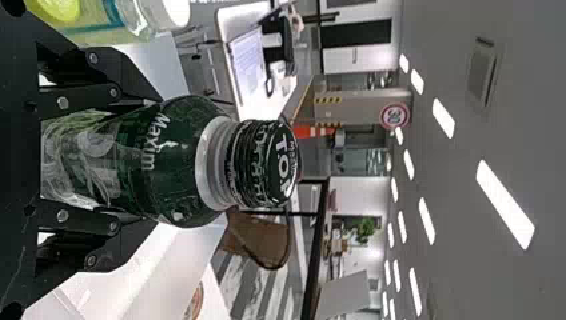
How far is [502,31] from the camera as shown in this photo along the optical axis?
3.17 m

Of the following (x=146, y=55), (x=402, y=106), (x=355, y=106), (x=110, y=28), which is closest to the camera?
(x=110, y=28)

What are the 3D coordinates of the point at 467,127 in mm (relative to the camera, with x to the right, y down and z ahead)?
(2639, -454, 4102)

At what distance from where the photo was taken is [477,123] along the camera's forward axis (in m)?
3.80

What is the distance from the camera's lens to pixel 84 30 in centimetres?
20.8

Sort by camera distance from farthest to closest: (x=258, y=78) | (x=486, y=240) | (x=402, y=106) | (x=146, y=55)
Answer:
(x=402, y=106), (x=486, y=240), (x=258, y=78), (x=146, y=55)

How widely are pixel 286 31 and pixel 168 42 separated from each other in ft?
3.46

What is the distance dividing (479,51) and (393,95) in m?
4.06

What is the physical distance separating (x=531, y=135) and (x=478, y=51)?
4.790 ft

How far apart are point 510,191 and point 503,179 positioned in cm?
17.7

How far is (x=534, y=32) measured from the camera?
2668mm

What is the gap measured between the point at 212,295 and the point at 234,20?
935 millimetres

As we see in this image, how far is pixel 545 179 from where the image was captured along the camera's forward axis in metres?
2.56

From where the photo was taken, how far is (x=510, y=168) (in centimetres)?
307.0

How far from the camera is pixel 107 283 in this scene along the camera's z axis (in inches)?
14.50

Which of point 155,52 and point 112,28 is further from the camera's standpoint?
point 155,52

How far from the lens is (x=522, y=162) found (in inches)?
112.76

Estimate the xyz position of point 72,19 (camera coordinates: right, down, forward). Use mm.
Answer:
(-126, -84, 171)

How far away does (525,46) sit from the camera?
2.80 metres

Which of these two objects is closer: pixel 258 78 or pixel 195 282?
pixel 195 282

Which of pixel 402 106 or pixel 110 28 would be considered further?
pixel 402 106

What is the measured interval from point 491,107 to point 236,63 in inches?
141.05

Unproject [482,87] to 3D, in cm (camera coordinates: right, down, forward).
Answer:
(247.0, -89.1, 354.9)
